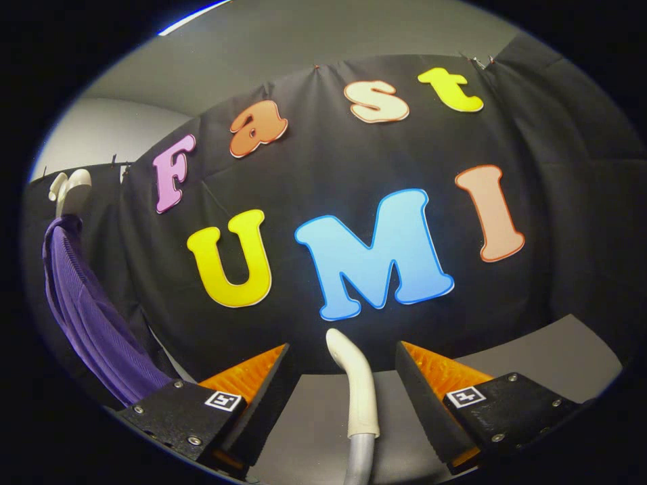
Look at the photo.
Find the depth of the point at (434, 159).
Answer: Approximately 0.498 m.
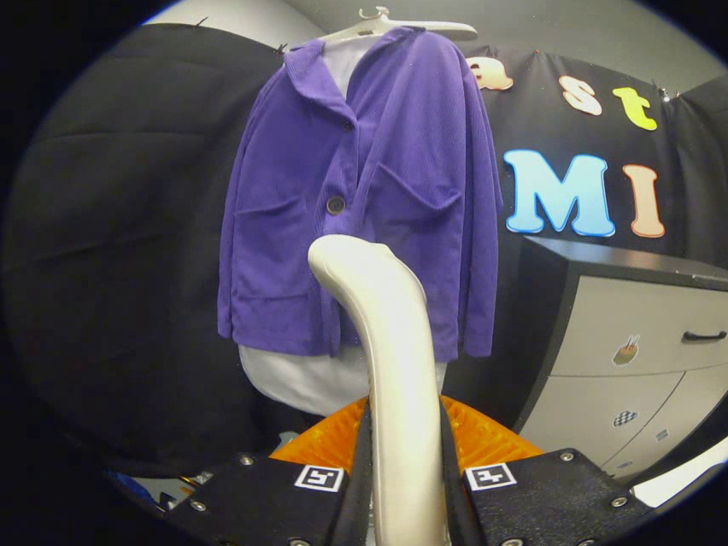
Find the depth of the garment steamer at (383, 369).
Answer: Approximately 0.119 m.
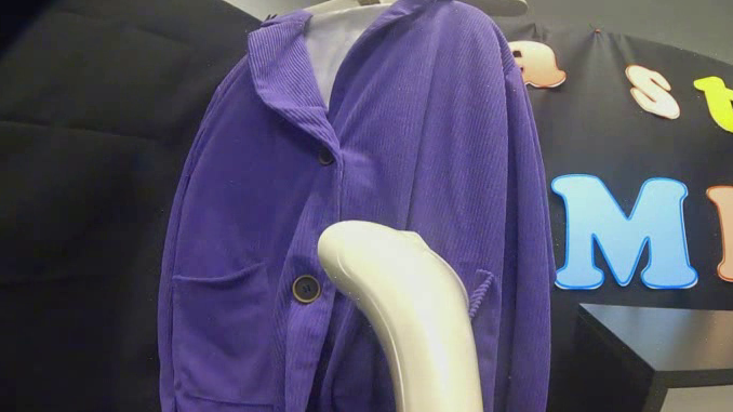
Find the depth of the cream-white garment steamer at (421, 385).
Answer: Approximately 0.103 m.
